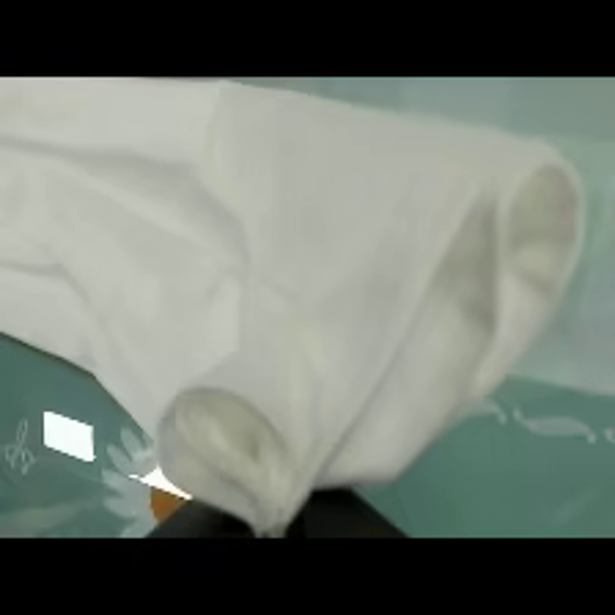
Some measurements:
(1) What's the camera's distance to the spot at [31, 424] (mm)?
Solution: 452 mm.
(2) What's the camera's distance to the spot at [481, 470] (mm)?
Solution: 283 mm.
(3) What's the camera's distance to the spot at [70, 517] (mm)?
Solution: 465 mm.
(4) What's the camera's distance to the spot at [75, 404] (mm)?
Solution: 423 mm.
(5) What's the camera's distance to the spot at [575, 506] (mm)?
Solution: 266 mm.
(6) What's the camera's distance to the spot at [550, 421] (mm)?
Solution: 261 mm.
